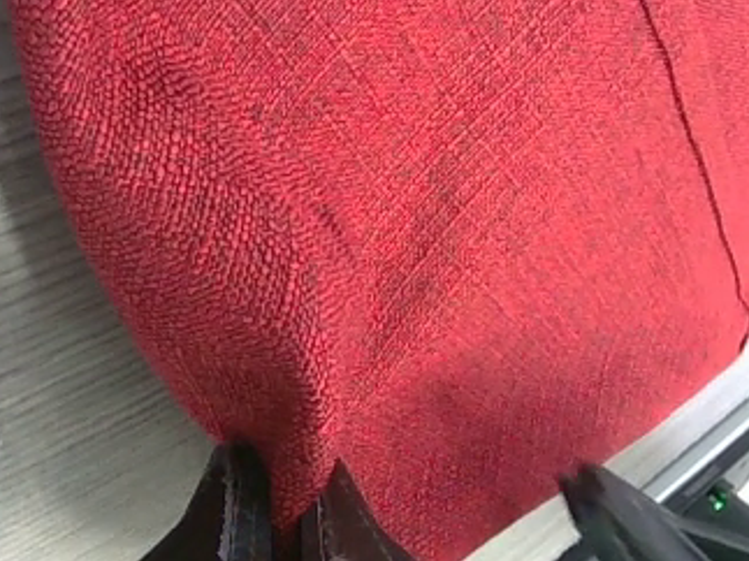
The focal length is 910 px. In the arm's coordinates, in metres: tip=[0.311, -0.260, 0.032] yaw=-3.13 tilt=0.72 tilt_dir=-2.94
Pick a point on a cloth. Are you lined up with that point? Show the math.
Cloth: at (439, 135)
Spot straight below the gripper: (223, 407)
Offset right in the picture ≈ 0.046 m
Offset up in the picture ≈ 0.036 m
Picture right, in the arm's axes = (cos(yaw), sin(yaw)) = (cos(-3.13), sin(-3.13)) = (-1.000, -0.012)
Picture up, in the arm's axes = (-sin(yaw), cos(yaw)) = (0.012, -1.000)
Move = offset right × picture right + offset up × picture up = 0.046 × (-1.000, -0.012) + 0.036 × (0.012, -1.000) = (-0.046, -0.037) m
Target = tip + move = (0.311, -0.260) + (-0.046, -0.037) = (0.265, -0.297) m
Distance to move = √((-0.046)² + (-0.037)²) = 0.059 m
Lined up (within 0.02 m)? 0.059 ≥ 0.02, so no
